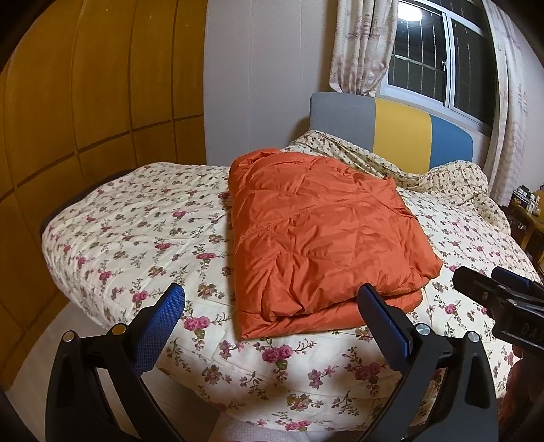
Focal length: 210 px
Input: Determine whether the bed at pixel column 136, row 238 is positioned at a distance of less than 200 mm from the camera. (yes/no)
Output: no
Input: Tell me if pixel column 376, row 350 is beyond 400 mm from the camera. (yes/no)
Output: no
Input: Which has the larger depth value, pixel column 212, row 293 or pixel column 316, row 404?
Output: pixel column 212, row 293
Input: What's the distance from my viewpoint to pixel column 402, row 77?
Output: 1083 mm
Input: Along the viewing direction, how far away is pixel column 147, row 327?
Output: 67 mm
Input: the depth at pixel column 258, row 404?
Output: 164 mm
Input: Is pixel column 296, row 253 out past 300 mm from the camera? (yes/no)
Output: no
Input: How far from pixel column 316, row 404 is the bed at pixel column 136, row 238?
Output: 396 mm
